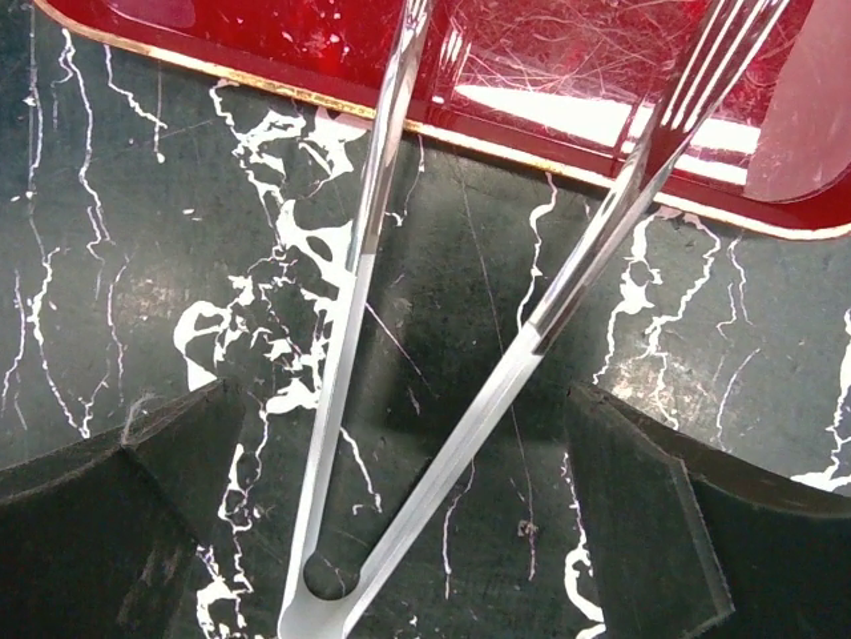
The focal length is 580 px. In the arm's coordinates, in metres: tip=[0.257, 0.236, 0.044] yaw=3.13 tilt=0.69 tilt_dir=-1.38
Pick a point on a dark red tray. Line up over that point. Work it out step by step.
Dark red tray: at (829, 139)
Spot straight below the gripper: (419, 362)
Error right in the image ≈ 0.109 m
Error up in the image ≈ 0.065 m
Image right, in the arm's axes = (cos(yaw), sin(yaw)) = (cos(3.13), sin(3.13)) = (-1.000, 0.012)
Image up, in the arm's axes = (-sin(yaw), cos(yaw)) = (-0.012, -1.000)
Move = error right × image right + error up × image up = 0.109 × (-1.000, 0.012) + 0.065 × (-0.012, -1.000) = (-0.110, -0.064) m
Goal = tip + move = (0.257, 0.236) + (-0.110, -0.064) = (0.147, 0.172) m
Distance to move = √((-0.110)² + (-0.064)²) = 0.127 m
Lined up to begin with (within 0.02 m)? 0.127 ≥ 0.02, so no
